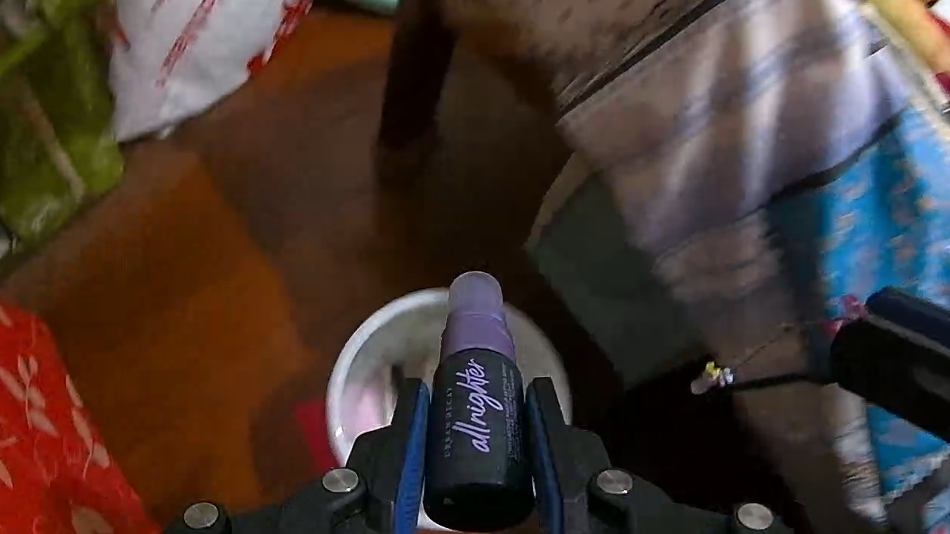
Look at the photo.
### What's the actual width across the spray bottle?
Around 0.9 inches

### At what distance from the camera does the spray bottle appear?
Around 3.9 inches

